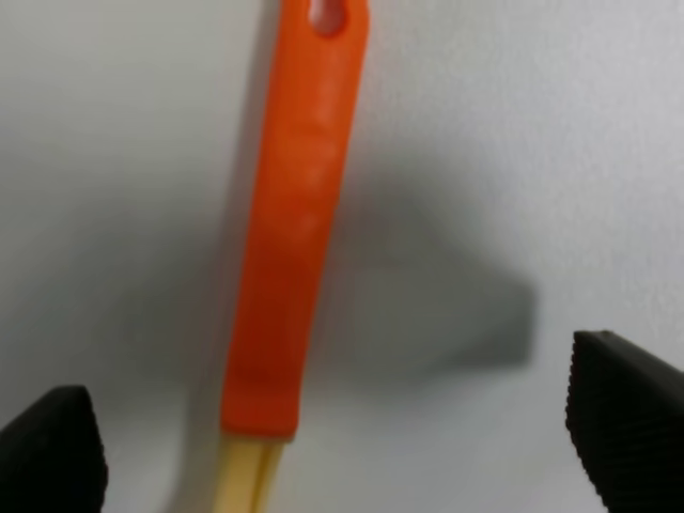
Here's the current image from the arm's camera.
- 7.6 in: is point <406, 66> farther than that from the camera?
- no
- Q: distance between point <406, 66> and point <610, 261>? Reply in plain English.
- It's about 2.1 in.
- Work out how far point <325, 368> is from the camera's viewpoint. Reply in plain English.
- About 5.2 in.
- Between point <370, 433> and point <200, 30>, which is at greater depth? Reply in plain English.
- Point <370, 433> is the farther one.
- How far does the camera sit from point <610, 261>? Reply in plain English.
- 4.8 in from the camera.
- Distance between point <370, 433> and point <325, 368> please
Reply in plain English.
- Around 0.7 in, point to point.
